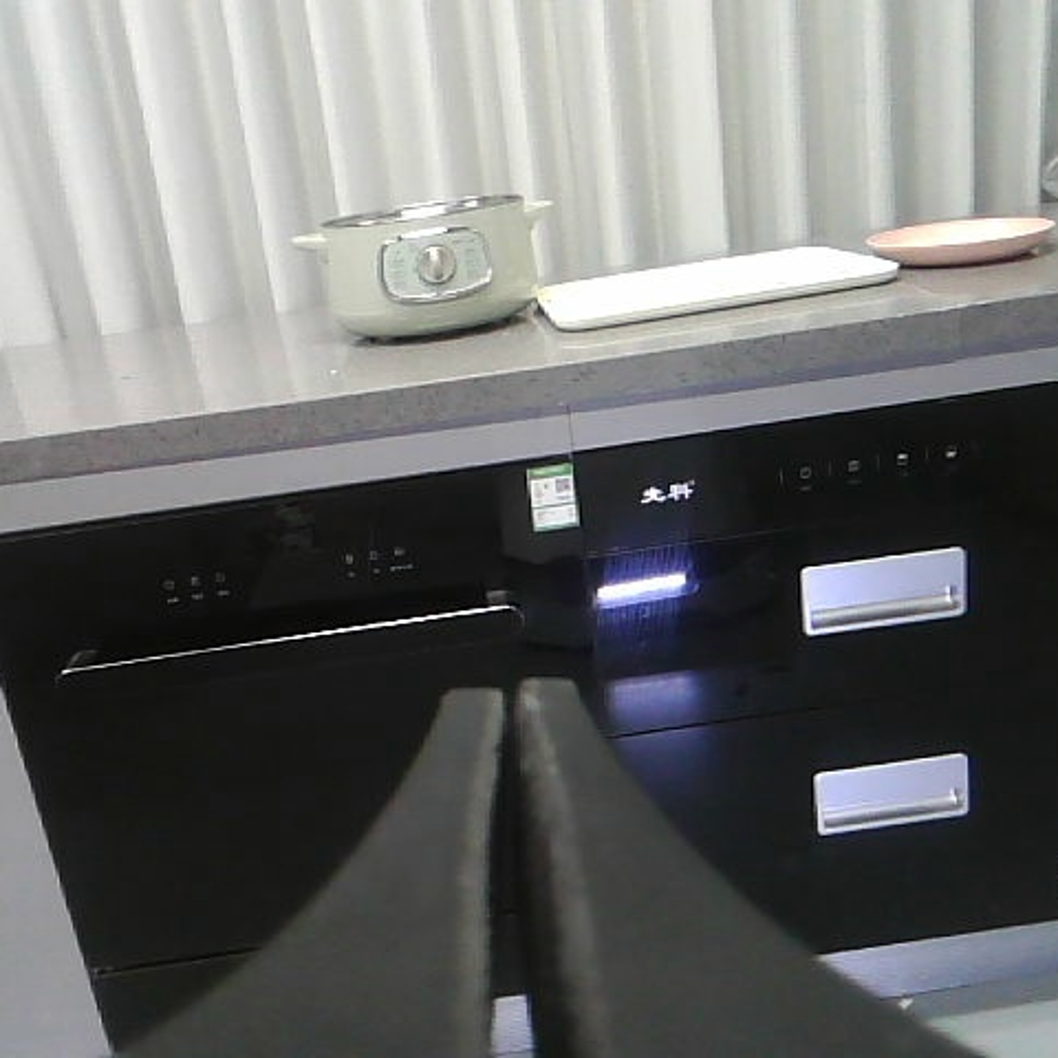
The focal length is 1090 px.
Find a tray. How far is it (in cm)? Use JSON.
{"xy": [715, 283], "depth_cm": 125.2}
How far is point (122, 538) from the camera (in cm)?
101.1
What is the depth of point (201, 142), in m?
1.578
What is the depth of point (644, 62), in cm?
154.7
